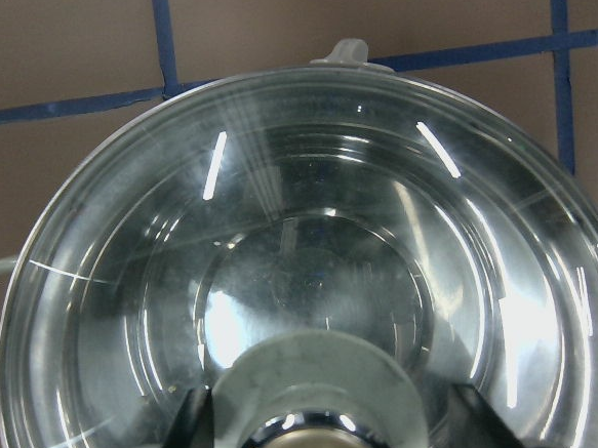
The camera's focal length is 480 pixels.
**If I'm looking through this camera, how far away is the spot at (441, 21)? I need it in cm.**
29.1

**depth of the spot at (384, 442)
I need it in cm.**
12.3

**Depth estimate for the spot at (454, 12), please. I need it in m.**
0.290

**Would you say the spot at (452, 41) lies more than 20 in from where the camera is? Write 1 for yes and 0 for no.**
0

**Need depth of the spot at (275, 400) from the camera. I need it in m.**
0.131

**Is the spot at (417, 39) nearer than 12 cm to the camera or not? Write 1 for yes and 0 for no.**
0

